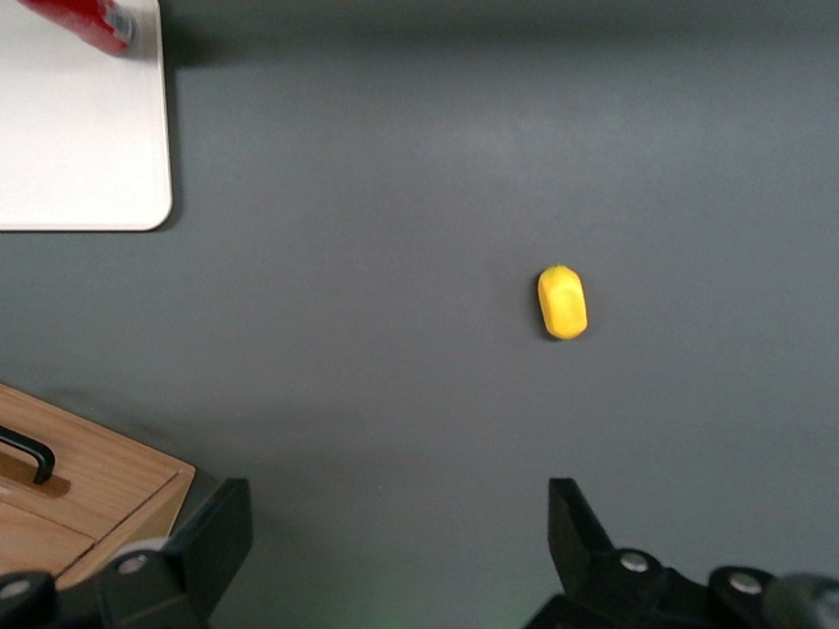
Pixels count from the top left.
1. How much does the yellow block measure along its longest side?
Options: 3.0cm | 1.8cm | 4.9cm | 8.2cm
8.2cm
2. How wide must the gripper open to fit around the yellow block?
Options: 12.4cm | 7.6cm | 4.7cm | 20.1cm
4.7cm
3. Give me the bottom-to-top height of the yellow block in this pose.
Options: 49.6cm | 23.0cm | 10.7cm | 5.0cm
5.0cm
